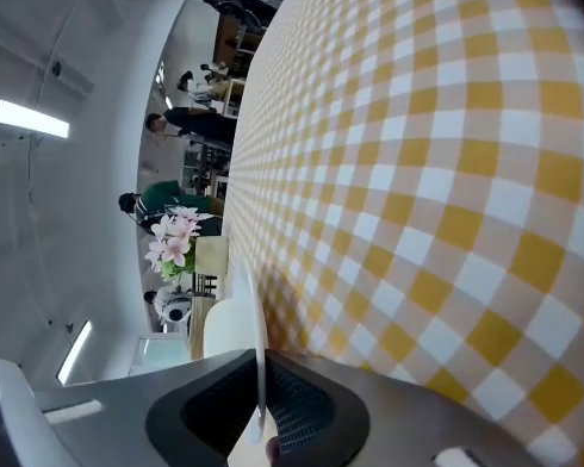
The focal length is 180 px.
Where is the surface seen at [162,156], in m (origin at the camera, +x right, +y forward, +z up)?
(-3.346, 3.990, 2.193)

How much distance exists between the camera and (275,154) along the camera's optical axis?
0.178 m

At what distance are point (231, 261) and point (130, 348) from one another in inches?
180.22

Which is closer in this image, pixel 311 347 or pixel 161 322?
pixel 311 347

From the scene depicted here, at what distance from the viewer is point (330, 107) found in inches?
3.98

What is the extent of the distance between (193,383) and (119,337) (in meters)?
5.034

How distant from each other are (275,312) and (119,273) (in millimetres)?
4285

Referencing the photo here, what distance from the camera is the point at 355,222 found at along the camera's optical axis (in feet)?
0.256

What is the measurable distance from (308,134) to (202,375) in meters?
0.154

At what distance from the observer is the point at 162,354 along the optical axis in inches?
108.55

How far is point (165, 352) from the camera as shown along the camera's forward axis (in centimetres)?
284.3

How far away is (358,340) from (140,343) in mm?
4920

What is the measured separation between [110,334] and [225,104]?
5.323 m

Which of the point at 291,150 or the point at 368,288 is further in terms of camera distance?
the point at 291,150

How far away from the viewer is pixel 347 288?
0.076 metres

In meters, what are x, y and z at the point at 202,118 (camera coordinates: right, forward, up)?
(-1.084, 1.980, 1.516)

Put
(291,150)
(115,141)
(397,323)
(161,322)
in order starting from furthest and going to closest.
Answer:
(161,322), (115,141), (291,150), (397,323)

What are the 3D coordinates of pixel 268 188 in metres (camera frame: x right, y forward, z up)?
(-0.023, 0.187, 0.047)

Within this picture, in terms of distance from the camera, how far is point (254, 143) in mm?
272

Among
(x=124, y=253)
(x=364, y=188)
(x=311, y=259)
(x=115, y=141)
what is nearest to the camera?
(x=364, y=188)

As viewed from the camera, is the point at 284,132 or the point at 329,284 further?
the point at 284,132

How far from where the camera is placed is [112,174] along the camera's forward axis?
88.44 inches

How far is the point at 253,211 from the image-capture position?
0.234 metres
